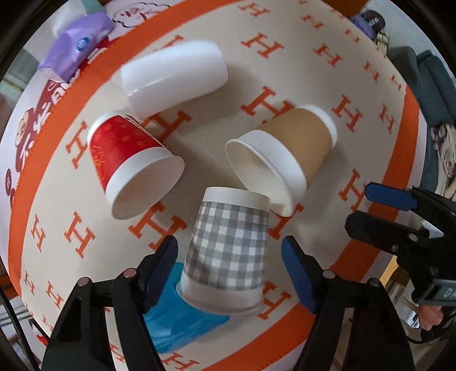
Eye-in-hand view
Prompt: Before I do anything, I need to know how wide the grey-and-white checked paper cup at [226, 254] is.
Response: 5.7 centimetres

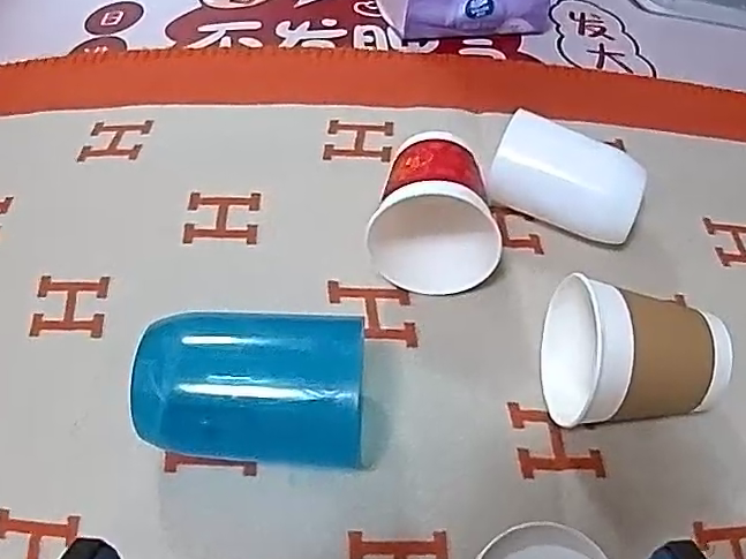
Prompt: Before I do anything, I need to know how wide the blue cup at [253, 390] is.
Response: 6.7 centimetres

